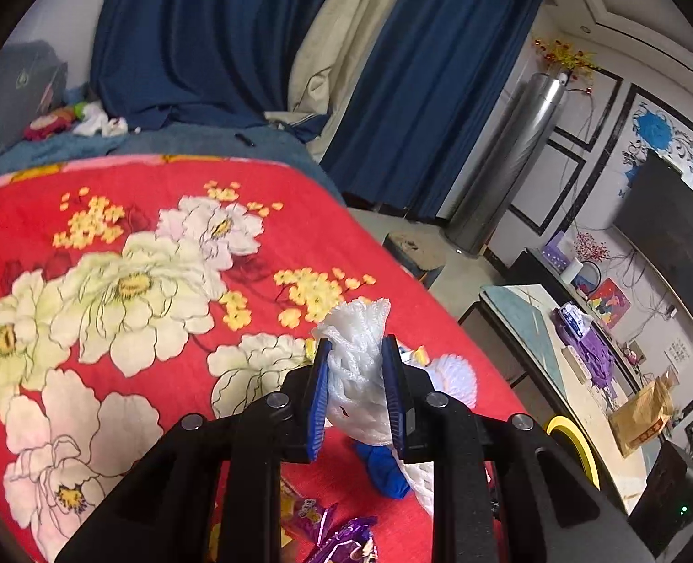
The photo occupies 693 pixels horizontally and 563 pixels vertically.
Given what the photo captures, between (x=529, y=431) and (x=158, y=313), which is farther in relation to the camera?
(x=158, y=313)

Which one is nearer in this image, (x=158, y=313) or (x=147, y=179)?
(x=158, y=313)

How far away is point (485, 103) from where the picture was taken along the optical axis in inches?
63.61

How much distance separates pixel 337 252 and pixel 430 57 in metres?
1.773

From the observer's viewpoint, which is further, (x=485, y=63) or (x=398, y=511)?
(x=485, y=63)

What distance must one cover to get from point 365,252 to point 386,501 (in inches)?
12.85

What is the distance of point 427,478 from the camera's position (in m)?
0.101

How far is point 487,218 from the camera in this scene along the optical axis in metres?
2.121

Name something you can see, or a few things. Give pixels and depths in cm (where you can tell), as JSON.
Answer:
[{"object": "red flowered blanket", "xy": [126, 286], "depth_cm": 19.6}, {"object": "tall steel cylinder", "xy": [505, 164], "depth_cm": 184.8}, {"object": "white foam net sleeve", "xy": [355, 355]}]

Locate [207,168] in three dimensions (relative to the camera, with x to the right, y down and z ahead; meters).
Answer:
(-0.244, -0.196, 0.421)

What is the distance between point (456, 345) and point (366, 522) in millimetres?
249

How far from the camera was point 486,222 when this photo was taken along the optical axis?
2.147 meters

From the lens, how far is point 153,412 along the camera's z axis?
14.0cm

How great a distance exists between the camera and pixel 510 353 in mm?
759

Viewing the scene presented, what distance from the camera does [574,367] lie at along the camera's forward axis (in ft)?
2.337

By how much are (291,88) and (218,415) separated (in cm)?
150.8

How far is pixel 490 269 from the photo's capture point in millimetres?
2308

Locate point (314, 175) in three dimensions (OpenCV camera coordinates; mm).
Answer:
(-113, -368, 931)
